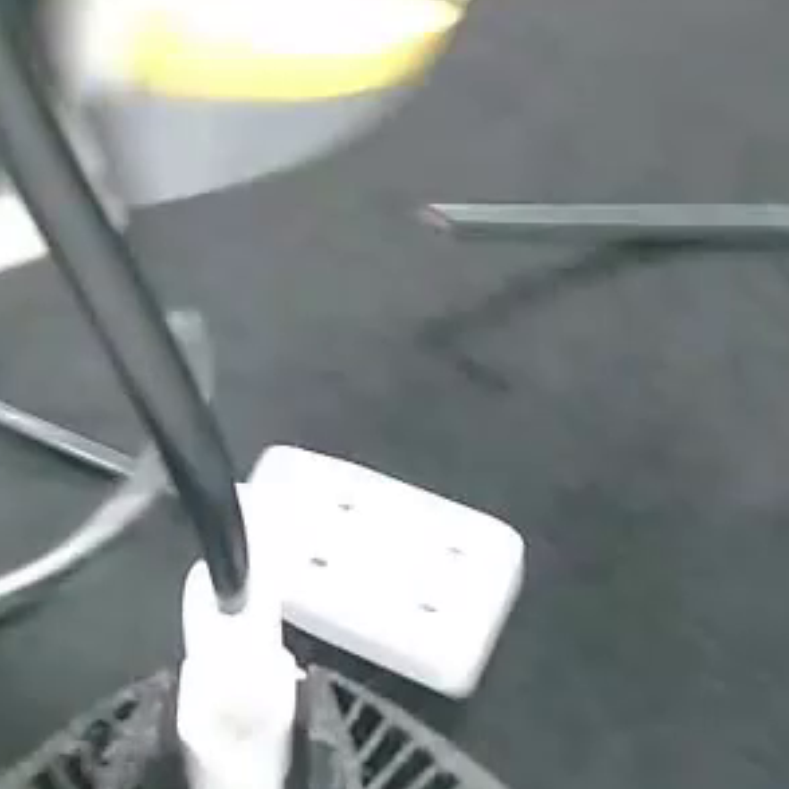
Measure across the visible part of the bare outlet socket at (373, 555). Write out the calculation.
True size ≈ 3.2 cm
Opposite edges: (337, 644), (404, 483)
Apparent size = √((404 - 337)² + (644 - 483)²) = 174 px
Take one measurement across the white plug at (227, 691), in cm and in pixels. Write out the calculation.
True size ≈ 1.2 cm
Opposite edges: (178, 691), (296, 691)
Apparent size = 296 - 178 = 118 px
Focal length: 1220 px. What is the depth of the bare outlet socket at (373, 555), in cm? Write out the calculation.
Depth = focal length × true size / apparent size = 1220 × 3.2 / 174 = 22.4 cm
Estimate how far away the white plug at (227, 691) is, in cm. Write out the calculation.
Depth = focal length × true size / apparent size = 1220 × 1.2 / 118 = 12.4 cm
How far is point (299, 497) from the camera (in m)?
0.227
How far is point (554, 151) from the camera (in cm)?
27.1
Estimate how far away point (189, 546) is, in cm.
24.4
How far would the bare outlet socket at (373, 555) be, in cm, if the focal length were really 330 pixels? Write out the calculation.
Depth = focal length × true size / apparent size = 330 × 3.2 / 174 = 6.1 cm
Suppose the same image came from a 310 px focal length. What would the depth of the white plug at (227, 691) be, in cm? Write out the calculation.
Depth = focal length × true size / apparent size = 310 × 1.2 / 118 = 3.2 cm
